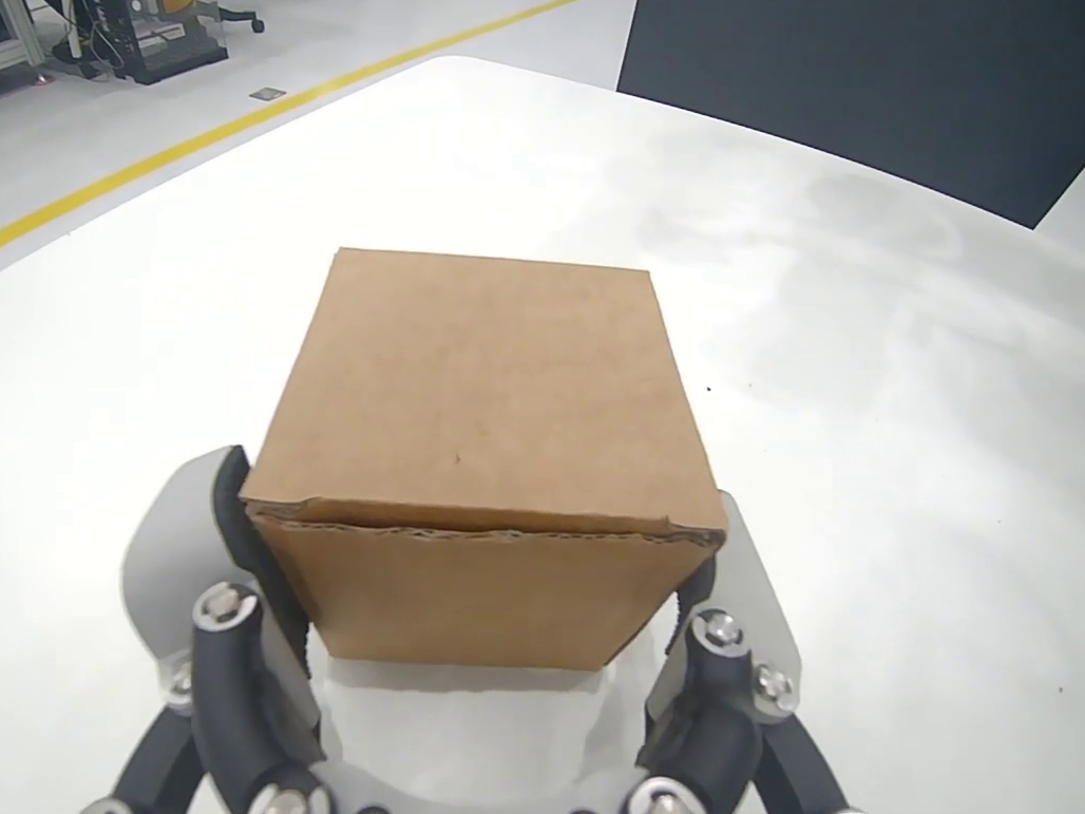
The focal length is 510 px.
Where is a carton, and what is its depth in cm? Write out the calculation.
Location: (484, 446)
Endpoints: (262, 448), (713, 476)
Span in pixels = sqrt((713 - 262)**2 + (476 - 448)**2) = 452 px
Physical span ~ 8.4 cm
Distance = focal length * physical span / span in pixels = 510 * 8.4 / 452 = 9.5 cm
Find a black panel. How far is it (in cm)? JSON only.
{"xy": [875, 45], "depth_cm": 67.8}
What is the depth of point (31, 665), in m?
0.143
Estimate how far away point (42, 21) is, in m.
2.038
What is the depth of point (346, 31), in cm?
266.8
